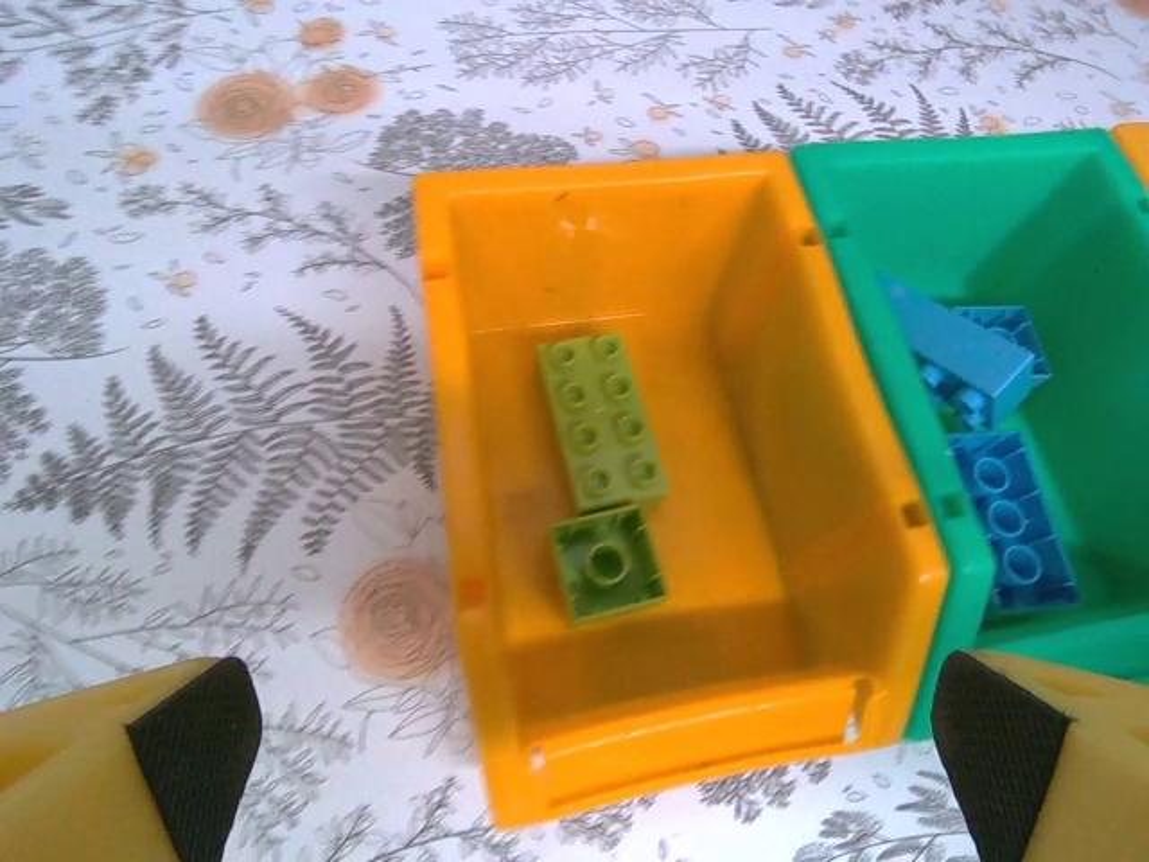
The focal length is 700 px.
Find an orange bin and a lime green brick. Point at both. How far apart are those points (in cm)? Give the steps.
Orange bin: at (780, 654), depth ≈ 23.6 cm
Lime green brick: at (607, 444), depth ≈ 23.9 cm
Gap across the image ≈ 9.2 cm
Depth gap = 23.9 - 23.6 = 0.3 cm
Total distance = sqrt(gap across the image^2 + depth gap^2) = sqrt(9.2^2 + 0.3^2) = 9.2 cm
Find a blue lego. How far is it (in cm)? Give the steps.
Pixel: (1034, 579)
Opposite edges: (990, 433), (1039, 610)
Span in pixels = sqrt((1039 - 990)^2 + (610 - 433)^2) = 184 px
Real span ≈ 6.3 cm
Distance = focal length * real span / span in pixels = 700 * 6.3 / 184 = 24.0 cm
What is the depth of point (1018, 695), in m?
0.076
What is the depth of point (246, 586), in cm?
23.0
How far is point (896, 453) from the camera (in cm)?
18.5
